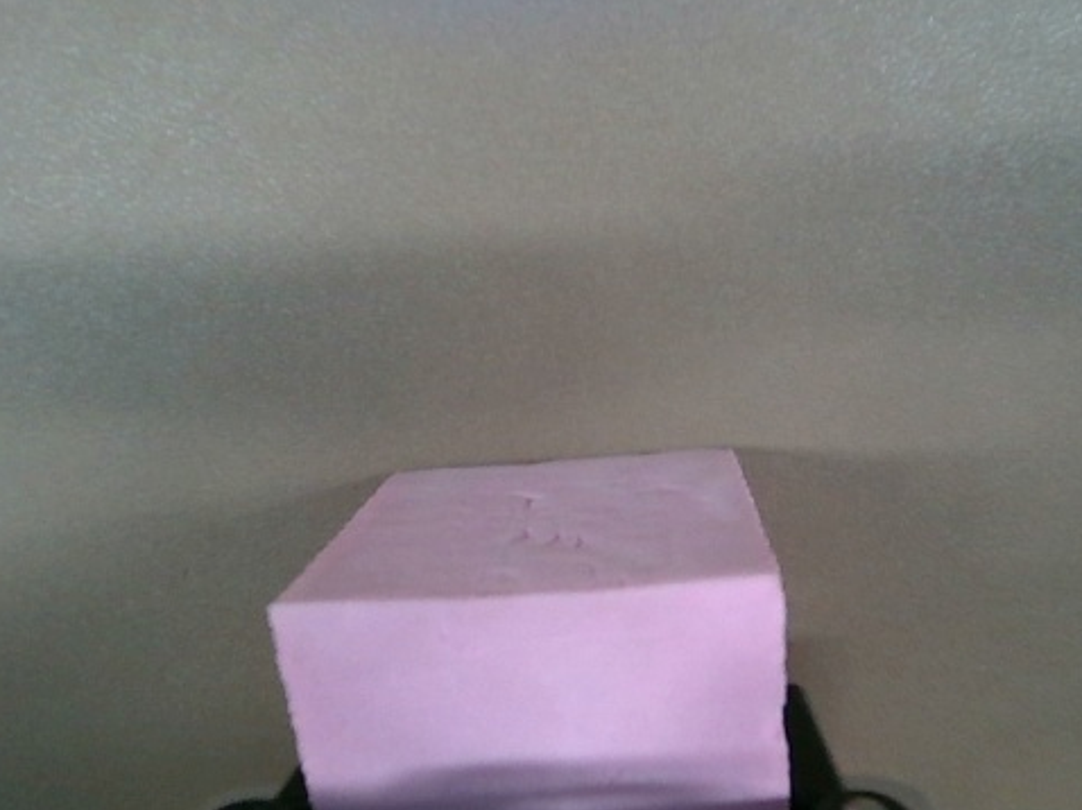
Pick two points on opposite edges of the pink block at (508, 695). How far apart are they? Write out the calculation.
Physical size ≈ 6.2 cm
Edges: (289, 699), (783, 692)
Apparent size = √((783 − 289)² + (699 − 692)²) = 494 px
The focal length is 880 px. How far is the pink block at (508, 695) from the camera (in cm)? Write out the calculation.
Depth = focal length × physical size ÷ apparent size = 880 × 6.2 ÷ 494 = 11.0 cm
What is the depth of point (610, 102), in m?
0.146
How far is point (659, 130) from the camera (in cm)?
14.7
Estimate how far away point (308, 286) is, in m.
0.154
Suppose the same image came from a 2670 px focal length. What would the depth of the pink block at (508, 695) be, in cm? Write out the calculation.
Depth = focal length × physical size ÷ apparent size = 2670 × 6.2 ÷ 494 = 33.5 cm
